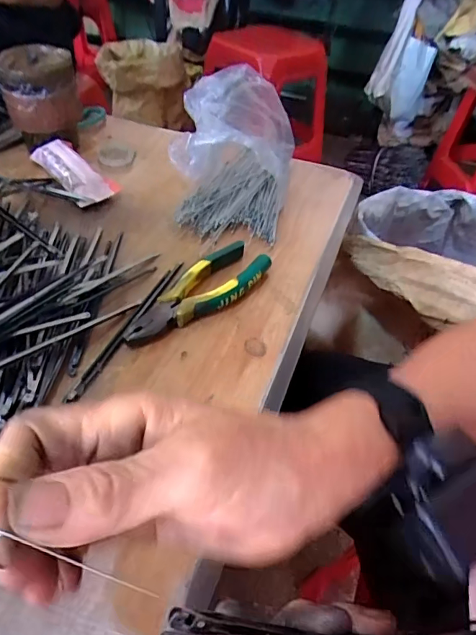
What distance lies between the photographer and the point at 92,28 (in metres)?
2.186

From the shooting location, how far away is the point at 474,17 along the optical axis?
191.1 cm

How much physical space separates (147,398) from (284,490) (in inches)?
2.33

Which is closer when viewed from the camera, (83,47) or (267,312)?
(267,312)

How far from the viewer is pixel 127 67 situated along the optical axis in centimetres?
155.6

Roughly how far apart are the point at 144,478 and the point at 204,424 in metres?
0.027

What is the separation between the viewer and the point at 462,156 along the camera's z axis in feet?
6.727

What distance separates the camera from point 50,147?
55.2 centimetres

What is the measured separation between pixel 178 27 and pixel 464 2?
4.019 feet

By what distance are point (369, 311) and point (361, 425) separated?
22.09 inches

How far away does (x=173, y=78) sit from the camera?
1.834 metres

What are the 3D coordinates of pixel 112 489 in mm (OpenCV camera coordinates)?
(-38, 52, 141)

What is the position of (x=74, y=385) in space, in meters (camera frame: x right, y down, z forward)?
(-0.122, 0.050, 0.344)

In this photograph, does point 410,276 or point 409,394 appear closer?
point 409,394

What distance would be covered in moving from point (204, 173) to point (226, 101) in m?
0.098

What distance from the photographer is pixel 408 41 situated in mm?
1907

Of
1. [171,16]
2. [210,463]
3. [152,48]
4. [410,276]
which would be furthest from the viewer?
[171,16]

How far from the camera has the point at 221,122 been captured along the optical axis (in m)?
0.538

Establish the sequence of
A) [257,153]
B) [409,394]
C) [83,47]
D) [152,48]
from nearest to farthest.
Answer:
[409,394] < [257,153] < [152,48] < [83,47]

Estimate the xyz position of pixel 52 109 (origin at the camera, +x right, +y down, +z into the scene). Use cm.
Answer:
(-21.9, -24.5, 54.5)

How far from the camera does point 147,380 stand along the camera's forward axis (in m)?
0.355

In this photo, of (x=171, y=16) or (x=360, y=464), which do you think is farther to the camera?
(x=171, y=16)

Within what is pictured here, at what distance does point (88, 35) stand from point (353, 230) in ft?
7.493
